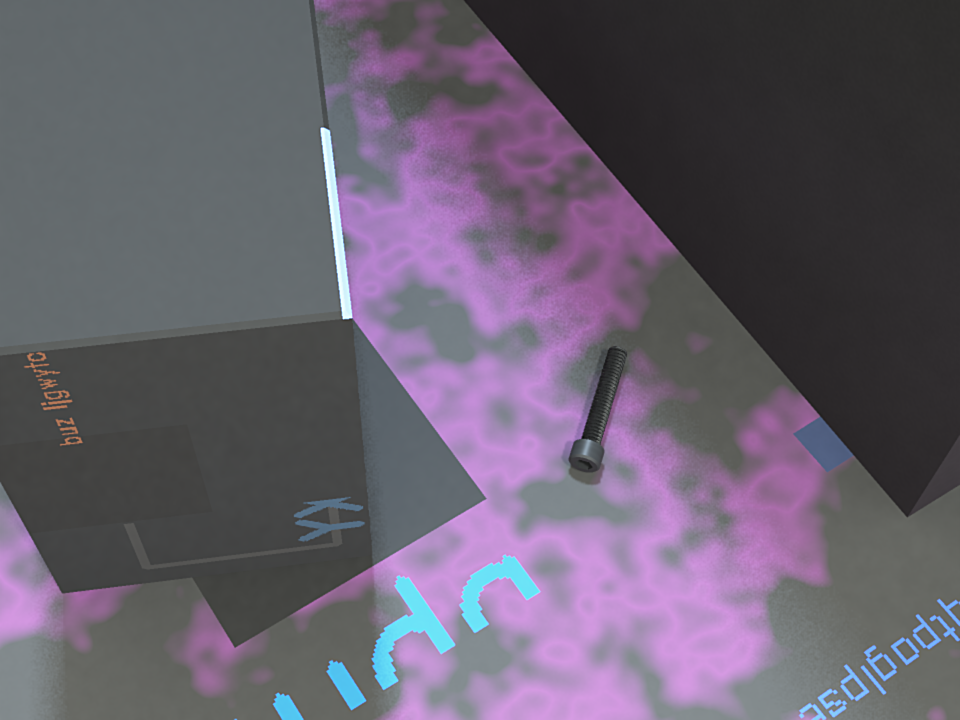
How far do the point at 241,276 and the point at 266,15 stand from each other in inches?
1.98

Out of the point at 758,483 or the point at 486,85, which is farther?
the point at 486,85

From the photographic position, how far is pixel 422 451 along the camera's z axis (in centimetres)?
27.5

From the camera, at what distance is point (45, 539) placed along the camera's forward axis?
23.8 centimetres

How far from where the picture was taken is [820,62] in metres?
0.23

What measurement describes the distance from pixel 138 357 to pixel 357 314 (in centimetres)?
9.8

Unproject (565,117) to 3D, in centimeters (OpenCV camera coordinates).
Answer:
(1.9, -5.4, 32.1)

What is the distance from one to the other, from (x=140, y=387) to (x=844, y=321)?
0.417 ft

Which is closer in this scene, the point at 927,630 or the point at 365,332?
the point at 927,630

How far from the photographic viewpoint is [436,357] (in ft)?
0.94

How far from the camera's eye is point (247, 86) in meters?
0.22

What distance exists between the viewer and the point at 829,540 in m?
0.27

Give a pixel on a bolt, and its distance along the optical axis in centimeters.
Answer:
(598,414), 27.5 centimeters

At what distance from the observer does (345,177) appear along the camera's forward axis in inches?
12.22

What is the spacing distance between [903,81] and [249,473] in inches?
4.63

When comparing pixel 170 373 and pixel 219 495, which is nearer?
pixel 170 373

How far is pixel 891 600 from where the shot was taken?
0.858 feet

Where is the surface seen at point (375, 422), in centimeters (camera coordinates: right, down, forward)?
(-2.0, 1.2, 27.8)
